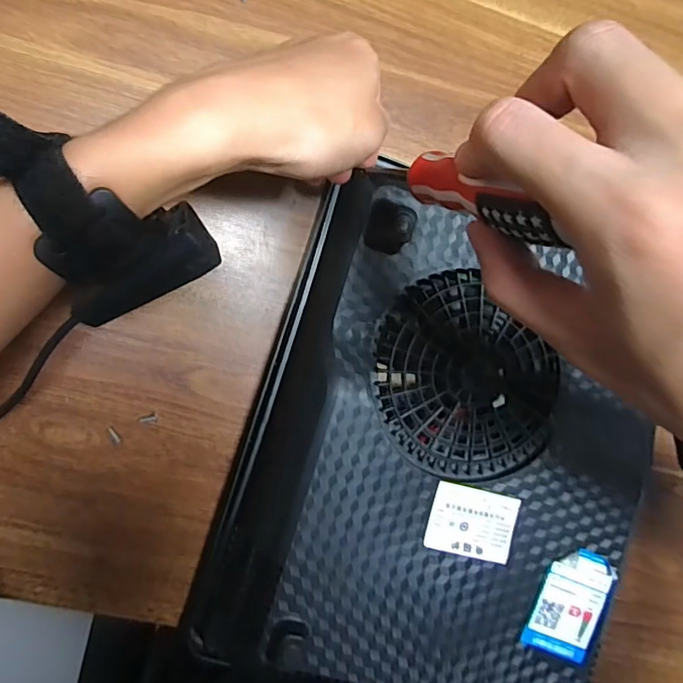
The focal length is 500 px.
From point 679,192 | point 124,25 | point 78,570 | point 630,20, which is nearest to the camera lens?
point 679,192

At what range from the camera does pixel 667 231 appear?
125mm

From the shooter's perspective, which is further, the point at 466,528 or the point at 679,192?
the point at 466,528

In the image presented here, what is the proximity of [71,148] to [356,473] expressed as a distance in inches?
9.35

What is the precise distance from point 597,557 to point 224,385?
26.0 cm

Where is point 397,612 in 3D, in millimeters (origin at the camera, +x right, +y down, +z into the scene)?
(28, 159, 340)

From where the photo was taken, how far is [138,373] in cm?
31.5

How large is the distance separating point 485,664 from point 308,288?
25.4cm

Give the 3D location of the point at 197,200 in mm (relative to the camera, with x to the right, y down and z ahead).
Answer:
(-95, -92, 303)

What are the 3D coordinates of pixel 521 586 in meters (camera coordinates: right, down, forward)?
(0.105, 0.147, 0.361)

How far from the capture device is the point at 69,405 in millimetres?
303

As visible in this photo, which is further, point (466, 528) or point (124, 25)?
point (466, 528)

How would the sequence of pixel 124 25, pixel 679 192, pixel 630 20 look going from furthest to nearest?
pixel 630 20 > pixel 124 25 > pixel 679 192

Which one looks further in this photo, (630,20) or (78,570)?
(630,20)

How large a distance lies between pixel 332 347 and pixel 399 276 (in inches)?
2.42

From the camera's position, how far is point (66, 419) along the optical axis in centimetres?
30.5

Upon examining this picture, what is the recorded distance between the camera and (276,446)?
1.075ft

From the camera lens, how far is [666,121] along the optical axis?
0.130 meters

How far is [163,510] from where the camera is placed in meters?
0.337

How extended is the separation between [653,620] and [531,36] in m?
0.456

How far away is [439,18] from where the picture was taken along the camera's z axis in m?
0.337

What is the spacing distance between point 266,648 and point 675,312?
287 mm

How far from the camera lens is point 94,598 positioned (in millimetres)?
336
